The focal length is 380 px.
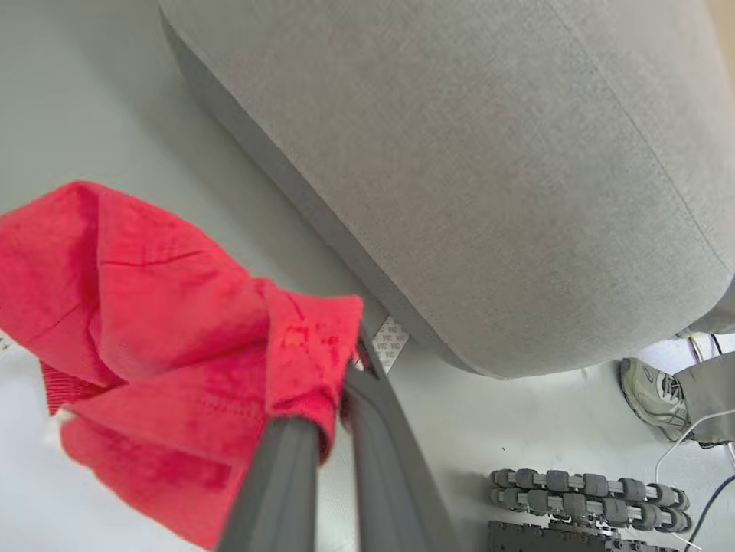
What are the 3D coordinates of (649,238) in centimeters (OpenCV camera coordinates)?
(19.9, -2.6, 28.2)

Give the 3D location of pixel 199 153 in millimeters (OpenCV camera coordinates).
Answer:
(-167, -122, 360)

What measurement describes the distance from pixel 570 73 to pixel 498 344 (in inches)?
8.47

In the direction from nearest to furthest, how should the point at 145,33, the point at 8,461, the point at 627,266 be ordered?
the point at 8,461 < the point at 627,266 < the point at 145,33

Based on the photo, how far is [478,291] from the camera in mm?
325

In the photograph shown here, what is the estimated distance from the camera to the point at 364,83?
26.6cm

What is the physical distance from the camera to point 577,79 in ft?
0.839

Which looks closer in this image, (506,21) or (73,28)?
(506,21)

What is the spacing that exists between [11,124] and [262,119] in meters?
0.228

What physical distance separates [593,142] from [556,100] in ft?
0.126

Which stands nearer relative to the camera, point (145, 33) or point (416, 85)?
point (416, 85)

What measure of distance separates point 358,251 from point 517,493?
344 millimetres

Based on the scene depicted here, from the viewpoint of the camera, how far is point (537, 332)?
0.328 metres

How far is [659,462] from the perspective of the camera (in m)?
0.752

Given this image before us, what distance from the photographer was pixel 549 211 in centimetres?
27.6

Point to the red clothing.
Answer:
(141, 321)

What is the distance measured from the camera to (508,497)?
444 millimetres

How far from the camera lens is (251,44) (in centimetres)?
28.2
